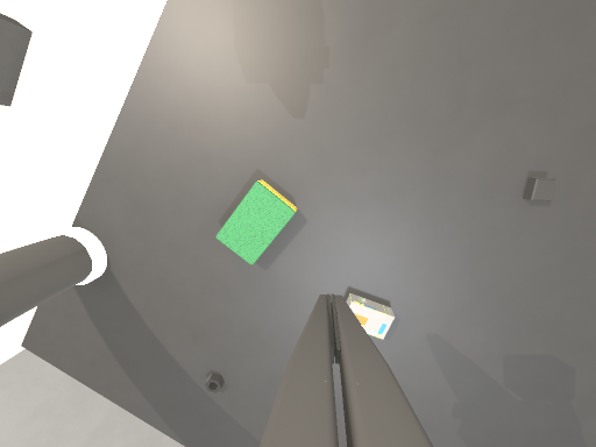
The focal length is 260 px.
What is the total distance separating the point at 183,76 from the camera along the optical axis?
32.5 cm

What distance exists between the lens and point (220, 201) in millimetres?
362

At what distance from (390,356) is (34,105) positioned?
68.33 inches

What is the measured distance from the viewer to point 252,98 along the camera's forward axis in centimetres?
32.3

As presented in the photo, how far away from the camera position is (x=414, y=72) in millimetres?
298

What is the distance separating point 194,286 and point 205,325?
0.07 m

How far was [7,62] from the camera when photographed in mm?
1094

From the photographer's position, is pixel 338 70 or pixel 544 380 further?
pixel 544 380

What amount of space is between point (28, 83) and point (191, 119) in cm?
144.5

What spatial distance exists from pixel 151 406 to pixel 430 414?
0.48 metres

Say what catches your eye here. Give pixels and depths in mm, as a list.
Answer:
- box [371, 316]: 355 mm
- sponge [256, 221]: 334 mm
- nut [214, 383]: 444 mm

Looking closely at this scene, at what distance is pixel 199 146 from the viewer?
0.34 meters

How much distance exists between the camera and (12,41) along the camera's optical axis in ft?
3.50

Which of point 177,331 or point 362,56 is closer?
point 362,56

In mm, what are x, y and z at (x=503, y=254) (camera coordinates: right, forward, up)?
(268, 339, -40)

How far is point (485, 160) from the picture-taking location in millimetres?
313

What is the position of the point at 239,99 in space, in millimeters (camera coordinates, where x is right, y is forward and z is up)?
(-74, 325, 155)
